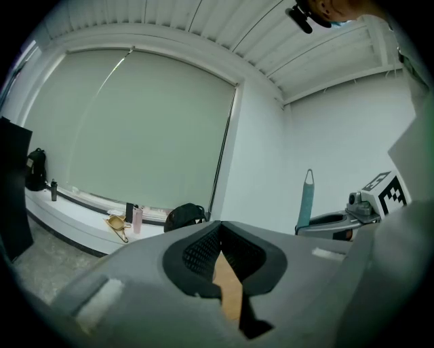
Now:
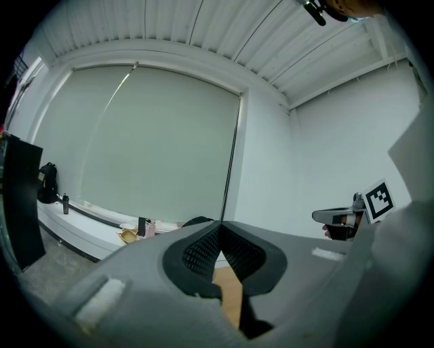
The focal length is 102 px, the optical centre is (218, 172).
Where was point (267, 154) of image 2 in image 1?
[258, 146]
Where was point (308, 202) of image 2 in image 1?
[296, 196]
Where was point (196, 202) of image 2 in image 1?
[185, 189]
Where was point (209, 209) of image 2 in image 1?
[198, 196]
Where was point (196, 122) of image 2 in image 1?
[189, 109]
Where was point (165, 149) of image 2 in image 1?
[156, 135]
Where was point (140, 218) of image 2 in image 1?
[128, 204]
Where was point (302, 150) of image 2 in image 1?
[293, 145]
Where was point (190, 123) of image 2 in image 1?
[183, 109]
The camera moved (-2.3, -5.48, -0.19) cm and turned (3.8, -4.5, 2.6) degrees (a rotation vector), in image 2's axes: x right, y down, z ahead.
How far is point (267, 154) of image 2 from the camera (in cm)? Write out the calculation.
Match in image 1: (258, 146)
Lens distortion: small
Without the rotation = (258, 146) rotated by (-3.8, 4.5, -2.6) degrees = (266, 150)
Shift in y = 150 - 154 = -4 px, too small to triangulate
Estimated depth: about 123.5 cm
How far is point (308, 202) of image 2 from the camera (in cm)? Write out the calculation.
Match in image 1: (296, 196)
Lens distortion: too large to triangulate
Estimated depth: about 115.0 cm
